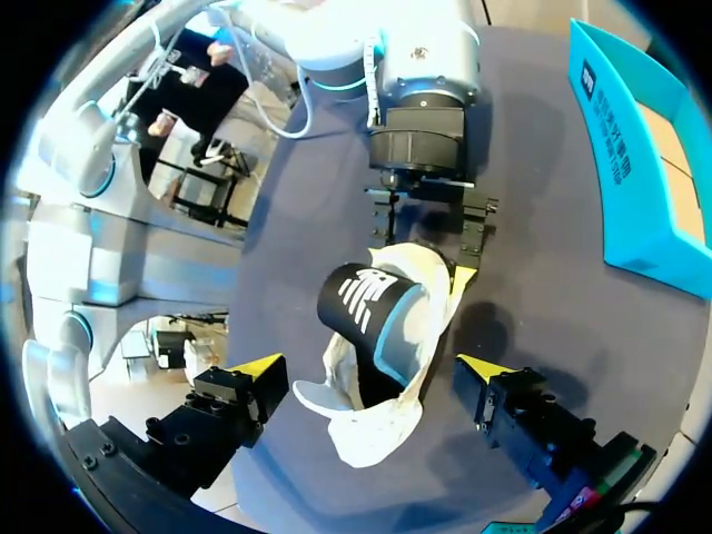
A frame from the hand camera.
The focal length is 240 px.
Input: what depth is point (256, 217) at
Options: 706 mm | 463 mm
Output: 463 mm
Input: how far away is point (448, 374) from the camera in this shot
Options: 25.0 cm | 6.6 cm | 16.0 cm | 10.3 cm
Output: 25.0 cm
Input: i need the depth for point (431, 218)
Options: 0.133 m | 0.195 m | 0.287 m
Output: 0.287 m
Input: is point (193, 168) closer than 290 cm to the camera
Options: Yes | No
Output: Yes
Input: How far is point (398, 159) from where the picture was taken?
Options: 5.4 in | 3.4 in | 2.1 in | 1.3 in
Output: 5.4 in
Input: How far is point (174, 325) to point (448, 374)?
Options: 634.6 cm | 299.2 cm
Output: 299.2 cm
